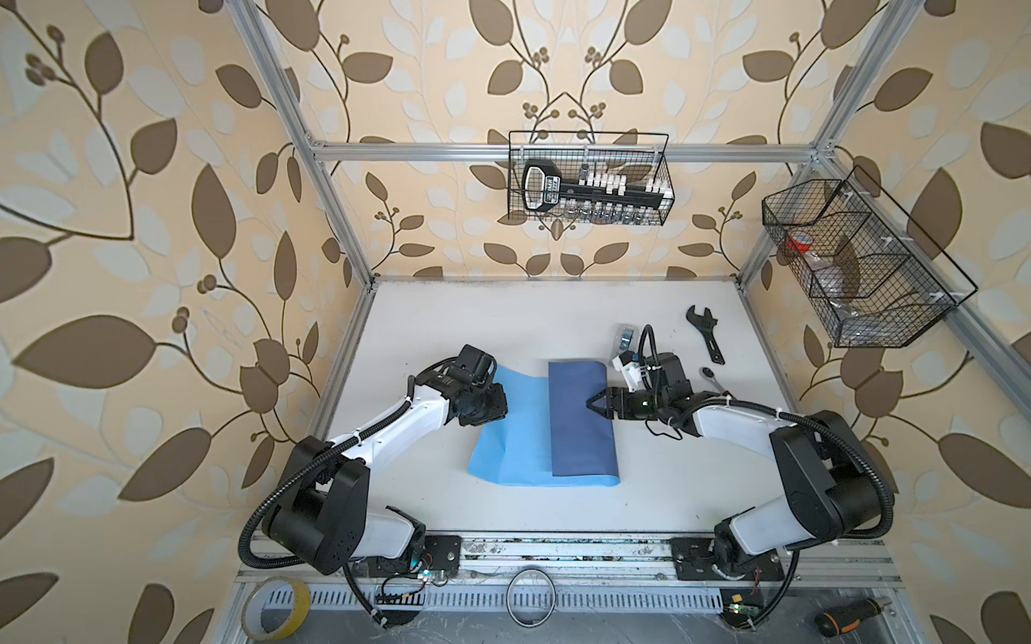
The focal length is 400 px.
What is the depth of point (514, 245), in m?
1.17
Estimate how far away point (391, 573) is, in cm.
72.3
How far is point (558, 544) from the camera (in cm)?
77.4
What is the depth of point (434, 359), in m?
0.84
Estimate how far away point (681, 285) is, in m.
1.21
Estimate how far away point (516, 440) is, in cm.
89.6
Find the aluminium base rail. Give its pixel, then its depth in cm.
(503, 570), 74.4 cm
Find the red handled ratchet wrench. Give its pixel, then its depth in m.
(706, 372), 1.002 m
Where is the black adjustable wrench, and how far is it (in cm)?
(705, 322), 111.0 cm
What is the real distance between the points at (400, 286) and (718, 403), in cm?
95.5
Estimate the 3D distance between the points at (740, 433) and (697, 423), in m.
0.09
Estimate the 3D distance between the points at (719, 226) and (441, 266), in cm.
82.6
